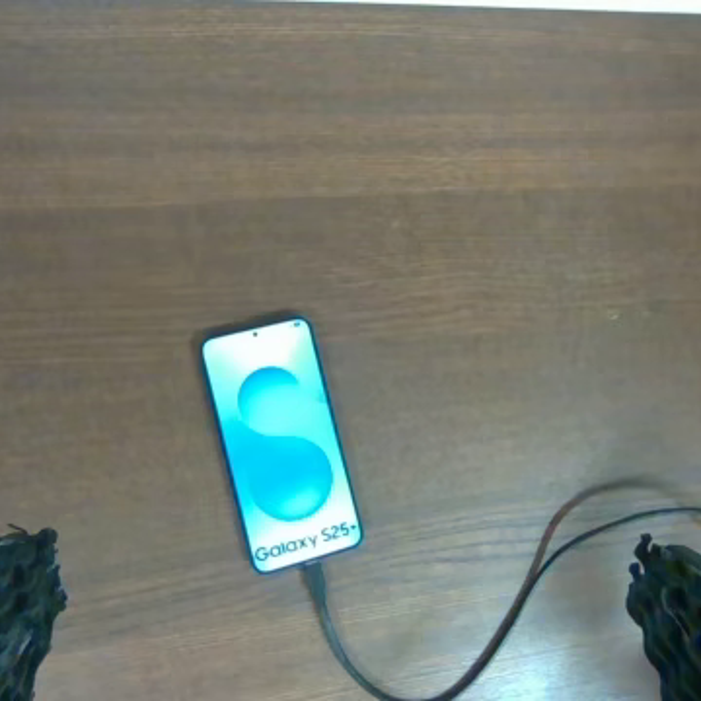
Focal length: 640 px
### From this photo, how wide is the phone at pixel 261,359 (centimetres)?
Roughly 7 cm.

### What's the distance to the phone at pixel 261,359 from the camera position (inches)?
About 17 in from the camera.

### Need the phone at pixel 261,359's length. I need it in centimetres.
Best guess, 16 cm.

